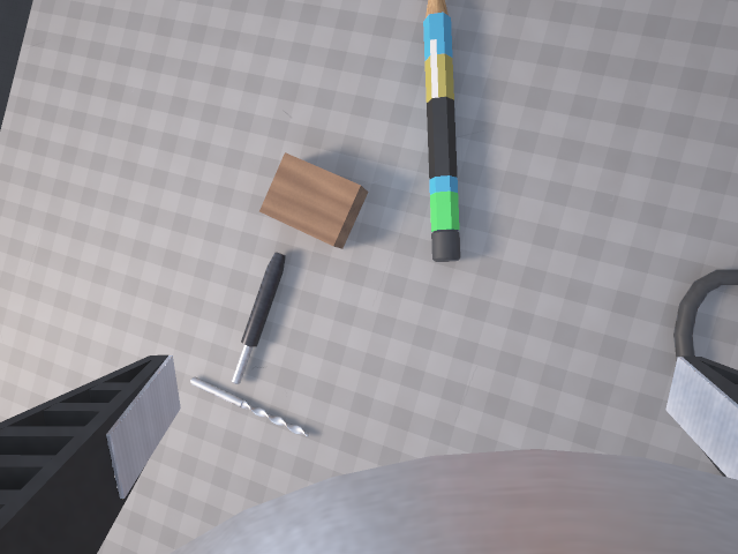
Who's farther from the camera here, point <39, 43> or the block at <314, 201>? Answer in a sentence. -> Point <39, 43> is the farther one.
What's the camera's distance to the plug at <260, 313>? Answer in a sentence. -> That's 21.3 cm.
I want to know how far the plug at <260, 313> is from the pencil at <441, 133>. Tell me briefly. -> About 10.3 cm.
